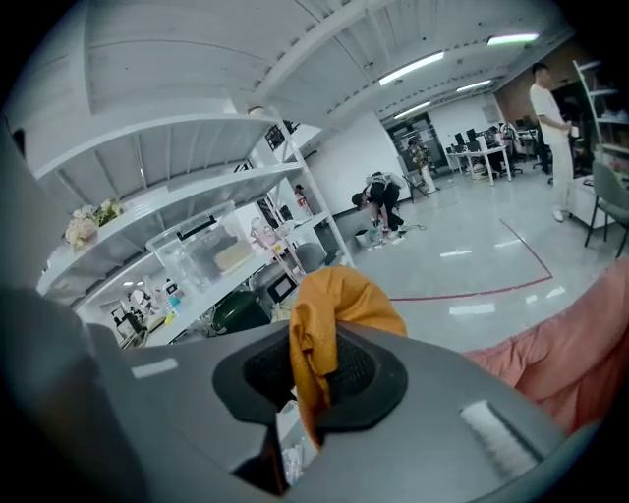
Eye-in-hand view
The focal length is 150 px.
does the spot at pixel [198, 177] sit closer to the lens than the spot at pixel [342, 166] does Yes.
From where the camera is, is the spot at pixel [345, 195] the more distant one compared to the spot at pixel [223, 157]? Yes.
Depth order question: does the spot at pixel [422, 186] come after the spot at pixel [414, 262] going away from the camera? Yes.
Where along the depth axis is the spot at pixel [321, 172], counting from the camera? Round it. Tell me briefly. Estimated at 4.6 m.
